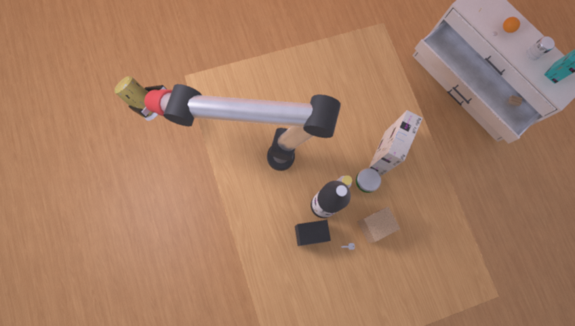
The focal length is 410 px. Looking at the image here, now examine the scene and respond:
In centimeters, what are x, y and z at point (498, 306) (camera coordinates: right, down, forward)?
(118.3, 80.3, 232.1)

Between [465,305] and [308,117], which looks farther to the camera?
[465,305]

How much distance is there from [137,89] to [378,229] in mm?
866

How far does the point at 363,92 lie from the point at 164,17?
1.580m

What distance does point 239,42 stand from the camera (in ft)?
8.415

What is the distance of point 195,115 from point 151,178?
142.8cm

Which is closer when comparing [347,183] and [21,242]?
[347,183]

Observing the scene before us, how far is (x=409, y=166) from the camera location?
150.6cm

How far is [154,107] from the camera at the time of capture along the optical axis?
109.3 cm

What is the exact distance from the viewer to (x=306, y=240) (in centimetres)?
132.1

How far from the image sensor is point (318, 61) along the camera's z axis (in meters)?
1.572

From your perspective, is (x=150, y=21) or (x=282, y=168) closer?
(x=282, y=168)

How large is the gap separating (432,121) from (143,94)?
6.124 ft

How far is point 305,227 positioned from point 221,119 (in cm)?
49.4

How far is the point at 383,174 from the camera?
57.75 inches

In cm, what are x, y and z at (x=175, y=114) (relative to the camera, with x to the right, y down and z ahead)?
(-27.0, -11.6, 99.6)

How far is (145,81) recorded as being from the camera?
2456 millimetres

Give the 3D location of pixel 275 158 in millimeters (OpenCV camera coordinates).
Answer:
(-40, -15, 1405)

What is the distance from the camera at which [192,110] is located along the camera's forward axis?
1.011 m

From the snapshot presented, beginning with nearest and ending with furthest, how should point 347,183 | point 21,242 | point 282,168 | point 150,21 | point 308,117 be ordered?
point 308,117, point 347,183, point 282,168, point 21,242, point 150,21

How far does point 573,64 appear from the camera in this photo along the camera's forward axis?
1900 millimetres

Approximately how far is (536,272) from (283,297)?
1.777 metres

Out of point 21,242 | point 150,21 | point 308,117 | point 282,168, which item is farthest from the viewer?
point 150,21
